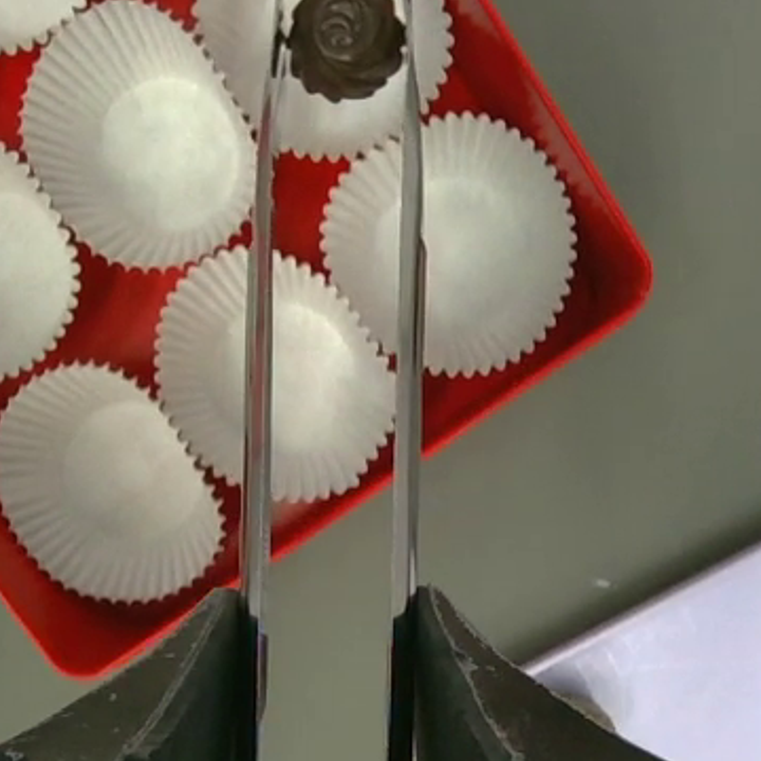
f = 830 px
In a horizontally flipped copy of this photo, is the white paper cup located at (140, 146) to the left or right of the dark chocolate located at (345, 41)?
right
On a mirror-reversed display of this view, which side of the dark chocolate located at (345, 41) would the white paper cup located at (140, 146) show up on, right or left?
right
